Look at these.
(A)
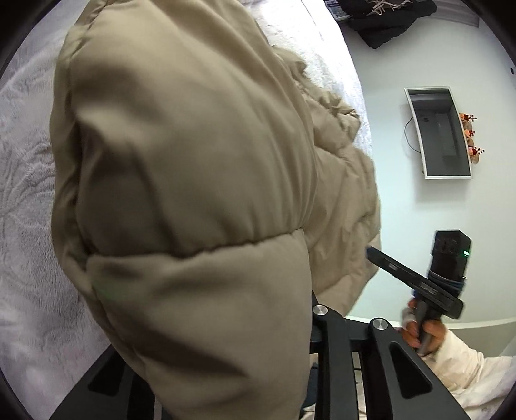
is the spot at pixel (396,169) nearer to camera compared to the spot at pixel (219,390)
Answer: no
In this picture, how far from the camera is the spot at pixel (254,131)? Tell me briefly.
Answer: 0.061 metres or so.
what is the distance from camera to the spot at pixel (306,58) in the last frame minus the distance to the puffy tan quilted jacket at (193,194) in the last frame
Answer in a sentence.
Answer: The spot at pixel (306,58) in the last frame is farther by 0.277 metres.
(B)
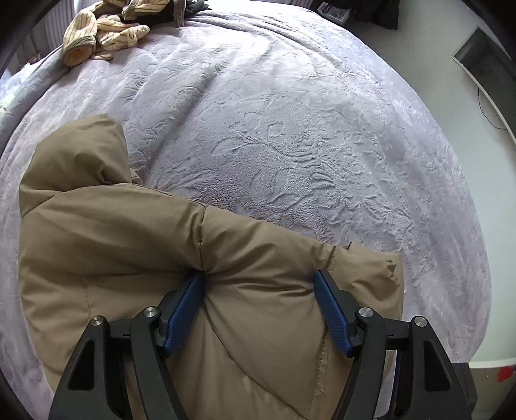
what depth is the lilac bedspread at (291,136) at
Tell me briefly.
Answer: Maybe 0.239 metres.
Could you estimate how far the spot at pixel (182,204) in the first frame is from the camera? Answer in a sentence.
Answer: I'd estimate 0.048 metres.
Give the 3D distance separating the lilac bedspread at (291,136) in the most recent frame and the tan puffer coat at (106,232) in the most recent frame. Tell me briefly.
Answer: About 0.228 metres.
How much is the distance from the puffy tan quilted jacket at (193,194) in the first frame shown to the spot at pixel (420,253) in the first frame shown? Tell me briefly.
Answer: Around 1.747 metres, point to point.
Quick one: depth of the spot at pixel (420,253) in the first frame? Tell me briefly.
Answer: Estimated at 1.196 metres.
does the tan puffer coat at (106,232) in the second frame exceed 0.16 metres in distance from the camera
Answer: no
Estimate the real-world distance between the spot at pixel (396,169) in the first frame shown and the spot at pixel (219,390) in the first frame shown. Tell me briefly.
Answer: Roughly 1.651 metres.
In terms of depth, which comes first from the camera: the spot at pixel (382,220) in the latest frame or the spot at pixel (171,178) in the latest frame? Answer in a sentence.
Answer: It looks like the spot at pixel (171,178) in the latest frame is nearer.
